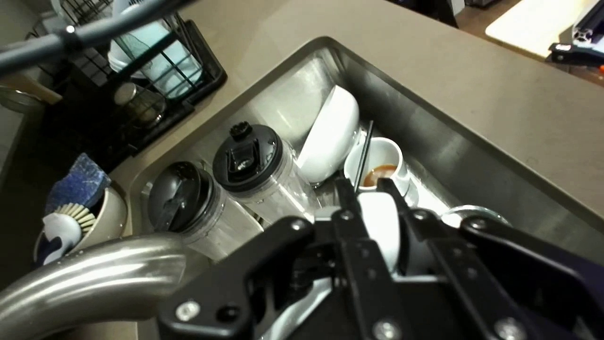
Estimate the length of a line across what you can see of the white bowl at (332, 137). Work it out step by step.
True span ≈ 6.9 cm
Edges: (311, 128), (351, 147)
Span in the image = sqrt((351 - 311)^2 + (147 - 128)^2) = 44 px
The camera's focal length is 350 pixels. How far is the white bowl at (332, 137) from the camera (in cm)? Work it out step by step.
Distance from the camera = focal length * true span / span in the image = 350 * 6.9 / 44 = 54.9 cm
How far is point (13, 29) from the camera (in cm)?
98.6
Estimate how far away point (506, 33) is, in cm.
68.5
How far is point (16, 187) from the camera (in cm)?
60.0
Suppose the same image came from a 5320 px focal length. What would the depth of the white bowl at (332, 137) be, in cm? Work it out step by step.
Distance from the camera = focal length * true span / span in the image = 5320 * 6.9 / 44 = 834.3 cm
